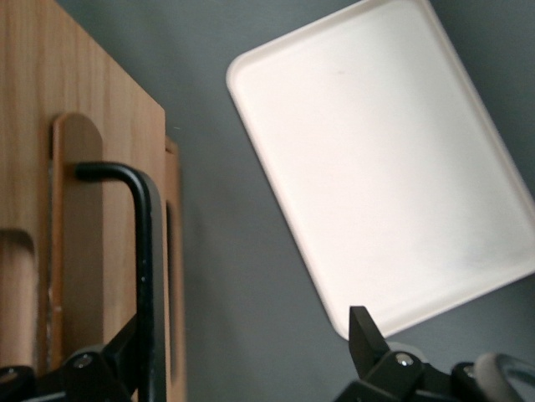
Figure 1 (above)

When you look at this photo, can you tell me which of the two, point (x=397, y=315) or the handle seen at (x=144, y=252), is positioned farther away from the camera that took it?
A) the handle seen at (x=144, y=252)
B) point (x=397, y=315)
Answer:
B
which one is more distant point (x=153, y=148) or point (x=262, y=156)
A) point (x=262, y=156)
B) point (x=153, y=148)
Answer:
A
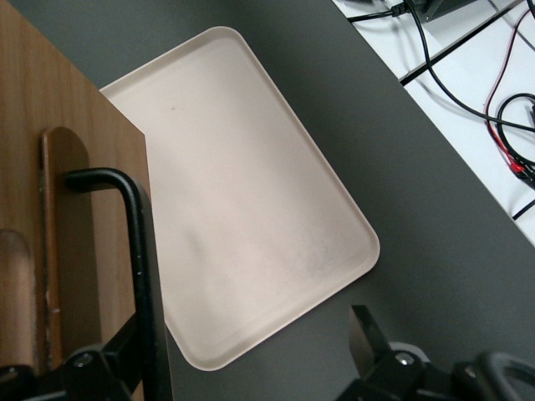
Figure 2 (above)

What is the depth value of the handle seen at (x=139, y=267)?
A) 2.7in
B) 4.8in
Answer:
B
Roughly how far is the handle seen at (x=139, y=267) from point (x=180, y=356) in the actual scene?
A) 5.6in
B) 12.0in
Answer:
B
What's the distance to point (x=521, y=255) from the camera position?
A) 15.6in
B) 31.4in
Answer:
A
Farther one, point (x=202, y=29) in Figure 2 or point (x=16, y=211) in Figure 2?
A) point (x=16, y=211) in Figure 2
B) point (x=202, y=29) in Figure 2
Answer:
B
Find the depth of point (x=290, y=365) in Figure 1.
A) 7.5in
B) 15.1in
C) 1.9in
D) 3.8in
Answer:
B
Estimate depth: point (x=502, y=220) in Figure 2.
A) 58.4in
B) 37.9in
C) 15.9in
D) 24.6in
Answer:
C
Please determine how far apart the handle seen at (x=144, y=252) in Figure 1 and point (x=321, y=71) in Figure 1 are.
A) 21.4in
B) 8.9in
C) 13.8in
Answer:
C
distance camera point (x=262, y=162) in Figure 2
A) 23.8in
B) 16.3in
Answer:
B
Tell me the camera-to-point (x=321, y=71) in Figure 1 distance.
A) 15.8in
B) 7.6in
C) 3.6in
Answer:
A
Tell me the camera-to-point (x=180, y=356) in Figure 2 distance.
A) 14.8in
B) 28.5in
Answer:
A
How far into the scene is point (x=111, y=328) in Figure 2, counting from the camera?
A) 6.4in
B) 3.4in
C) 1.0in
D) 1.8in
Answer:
A
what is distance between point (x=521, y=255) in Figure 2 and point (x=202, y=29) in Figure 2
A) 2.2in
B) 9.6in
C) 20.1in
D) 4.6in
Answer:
C
